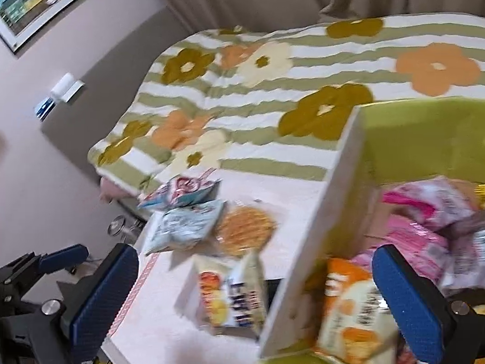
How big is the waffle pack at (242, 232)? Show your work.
Real span ≈ 8.5 cm
Edge pixels: (229, 255), (258, 208)
Span in pixels = √((258 − 229)² + (255 − 208)²) = 55 px
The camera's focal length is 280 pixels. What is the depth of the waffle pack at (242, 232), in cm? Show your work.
Distance = focal length × real span / span in pixels = 280 × 8.5 / 55 = 43.3 cm
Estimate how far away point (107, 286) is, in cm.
8.0
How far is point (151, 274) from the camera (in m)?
0.47
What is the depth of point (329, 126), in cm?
76.1
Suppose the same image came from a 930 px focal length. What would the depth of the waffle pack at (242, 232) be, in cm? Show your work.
Distance = focal length × real span / span in pixels = 930 × 8.5 / 55 = 143.7 cm
